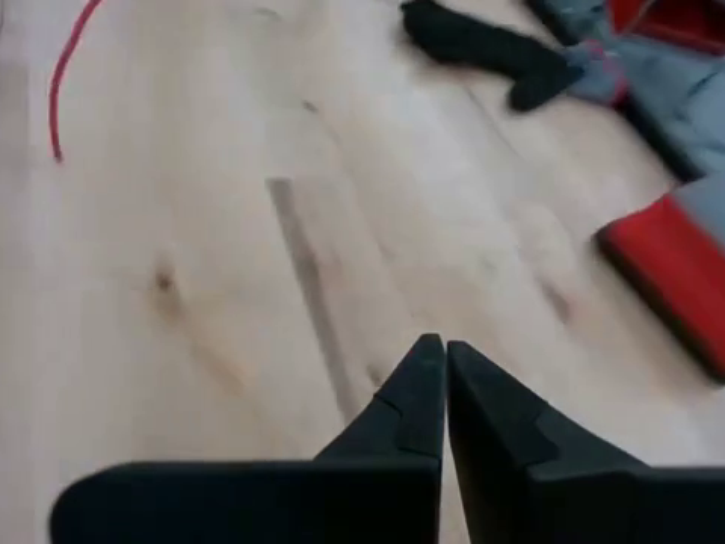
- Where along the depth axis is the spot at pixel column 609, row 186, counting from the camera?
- 352 mm
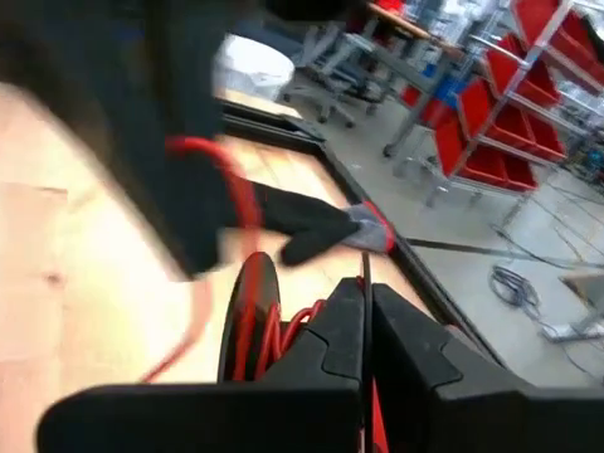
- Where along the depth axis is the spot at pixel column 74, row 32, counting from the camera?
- 84 mm
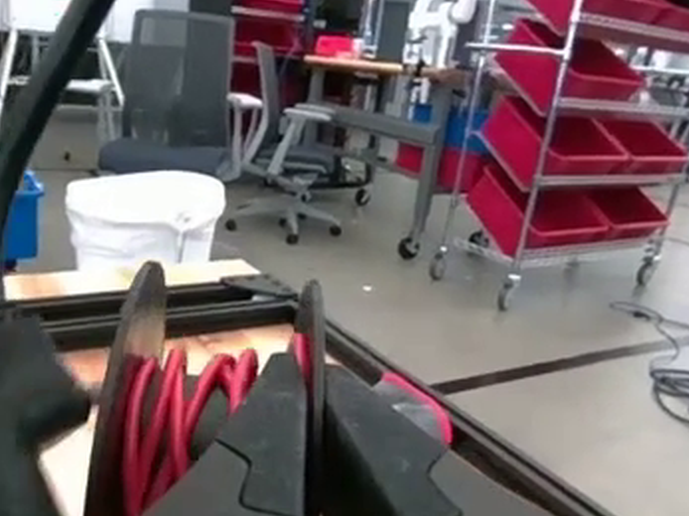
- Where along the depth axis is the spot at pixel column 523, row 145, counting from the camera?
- 2944 mm
